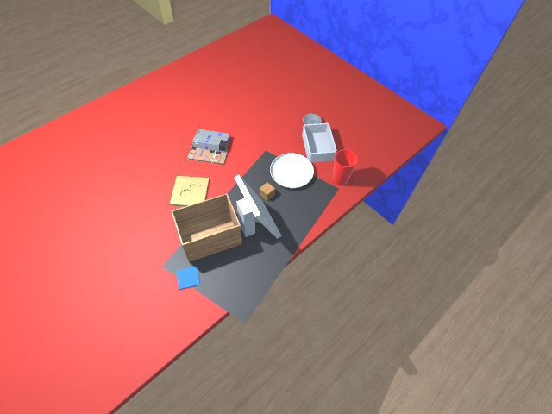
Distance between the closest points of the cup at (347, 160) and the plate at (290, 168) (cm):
6.5
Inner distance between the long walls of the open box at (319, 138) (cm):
8.7
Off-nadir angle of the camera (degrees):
33
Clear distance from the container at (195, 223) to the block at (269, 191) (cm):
12.0
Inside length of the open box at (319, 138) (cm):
13.0
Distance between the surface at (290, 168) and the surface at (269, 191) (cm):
14.5
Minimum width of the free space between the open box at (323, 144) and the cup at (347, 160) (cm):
5.4
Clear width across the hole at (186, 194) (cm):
3.9
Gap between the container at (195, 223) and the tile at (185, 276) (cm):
1.9
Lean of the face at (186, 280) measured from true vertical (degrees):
90
